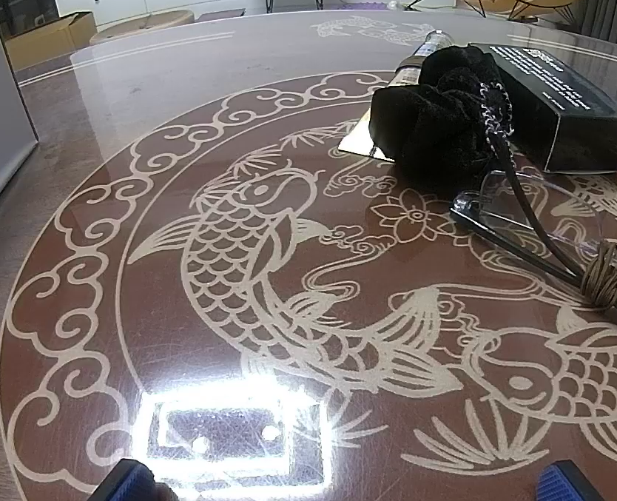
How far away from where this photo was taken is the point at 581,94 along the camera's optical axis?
0.199 m

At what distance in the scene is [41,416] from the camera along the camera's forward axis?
12.7 cm

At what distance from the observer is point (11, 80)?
235mm

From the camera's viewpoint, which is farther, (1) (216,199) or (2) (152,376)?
(1) (216,199)

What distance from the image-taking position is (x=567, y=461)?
9.5cm

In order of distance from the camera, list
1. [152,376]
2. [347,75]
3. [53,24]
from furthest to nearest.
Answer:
[53,24] → [347,75] → [152,376]

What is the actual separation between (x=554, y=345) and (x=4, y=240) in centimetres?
25.3

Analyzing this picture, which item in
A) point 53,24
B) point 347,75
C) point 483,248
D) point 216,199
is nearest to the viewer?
point 483,248

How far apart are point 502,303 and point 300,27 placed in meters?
0.348

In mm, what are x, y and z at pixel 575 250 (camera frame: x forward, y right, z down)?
(165, 109, -4)

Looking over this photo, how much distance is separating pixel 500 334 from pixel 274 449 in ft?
0.267

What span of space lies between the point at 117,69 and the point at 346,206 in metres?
0.299

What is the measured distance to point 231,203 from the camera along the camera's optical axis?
19.6 cm

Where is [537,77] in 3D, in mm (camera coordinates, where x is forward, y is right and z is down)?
(212, 119, -99)

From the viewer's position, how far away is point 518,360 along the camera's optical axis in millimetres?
130

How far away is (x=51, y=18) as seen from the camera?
2433 millimetres

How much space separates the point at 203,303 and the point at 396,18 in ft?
1.267

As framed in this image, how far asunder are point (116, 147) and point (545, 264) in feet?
0.765

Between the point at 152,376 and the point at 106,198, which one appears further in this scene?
the point at 106,198

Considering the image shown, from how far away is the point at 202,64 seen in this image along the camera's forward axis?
33.9 centimetres

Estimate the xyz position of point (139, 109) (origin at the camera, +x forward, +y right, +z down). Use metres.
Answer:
(0.287, -0.115, -0.100)

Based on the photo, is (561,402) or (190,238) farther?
(190,238)

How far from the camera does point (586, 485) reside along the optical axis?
8.1 centimetres
